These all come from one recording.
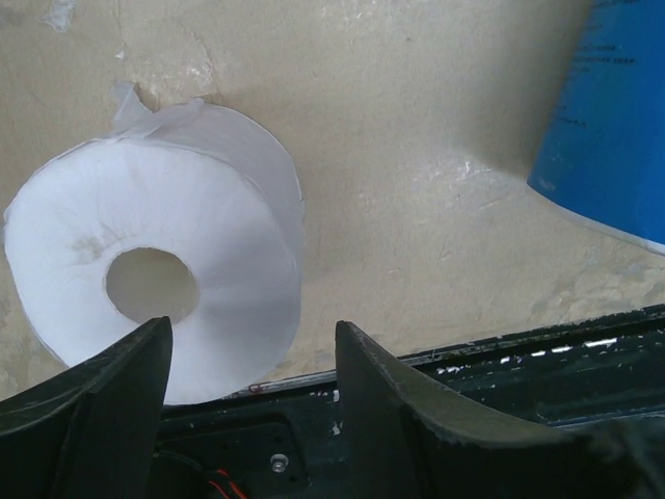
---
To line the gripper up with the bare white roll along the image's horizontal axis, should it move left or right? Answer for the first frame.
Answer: Left.
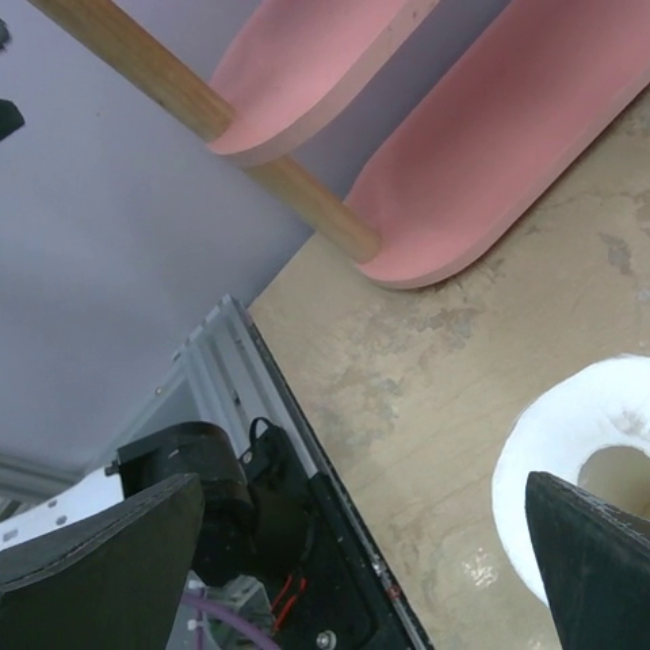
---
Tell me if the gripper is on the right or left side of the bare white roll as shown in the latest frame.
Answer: Left.
